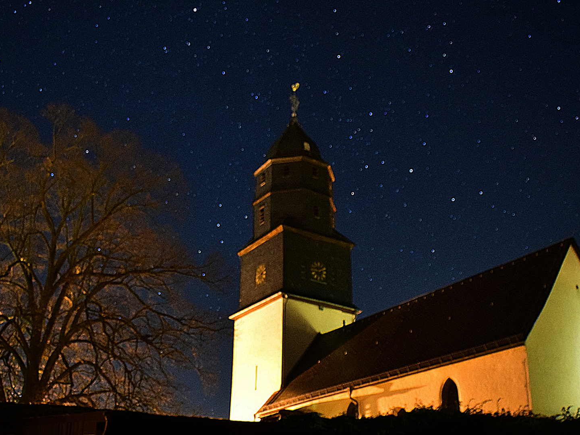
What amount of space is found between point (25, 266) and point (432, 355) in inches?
517

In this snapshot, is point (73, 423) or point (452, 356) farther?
point (452, 356)

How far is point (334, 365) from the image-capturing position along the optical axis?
96.6 feet

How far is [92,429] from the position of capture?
39.8 ft

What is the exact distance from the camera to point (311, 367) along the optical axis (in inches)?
1224

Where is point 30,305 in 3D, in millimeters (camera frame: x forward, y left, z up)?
(20748, 7428, -2535)

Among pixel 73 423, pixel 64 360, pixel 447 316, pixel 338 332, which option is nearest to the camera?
pixel 73 423

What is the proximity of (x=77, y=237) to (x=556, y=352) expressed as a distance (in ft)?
48.8

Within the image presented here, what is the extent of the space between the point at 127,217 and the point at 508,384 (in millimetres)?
12529

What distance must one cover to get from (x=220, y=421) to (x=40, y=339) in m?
9.47

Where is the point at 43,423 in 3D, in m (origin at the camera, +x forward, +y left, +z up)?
(13.82, 4.71, -3.93)

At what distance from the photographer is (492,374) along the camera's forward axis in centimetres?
2116

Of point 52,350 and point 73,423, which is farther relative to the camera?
point 52,350

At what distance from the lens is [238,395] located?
34.9m

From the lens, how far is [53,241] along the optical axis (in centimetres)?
2239

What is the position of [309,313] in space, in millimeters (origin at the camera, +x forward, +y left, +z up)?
(33895, -905, -4515)

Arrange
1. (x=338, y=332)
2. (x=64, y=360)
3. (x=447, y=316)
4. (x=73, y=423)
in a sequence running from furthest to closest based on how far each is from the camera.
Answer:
(x=338, y=332), (x=447, y=316), (x=64, y=360), (x=73, y=423)

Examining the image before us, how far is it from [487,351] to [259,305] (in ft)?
49.3

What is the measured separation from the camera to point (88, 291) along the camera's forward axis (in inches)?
844

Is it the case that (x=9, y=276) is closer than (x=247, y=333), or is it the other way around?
(x=9, y=276)

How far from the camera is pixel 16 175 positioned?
2172 centimetres

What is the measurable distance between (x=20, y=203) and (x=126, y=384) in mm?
6262

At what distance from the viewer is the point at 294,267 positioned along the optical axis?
111 ft
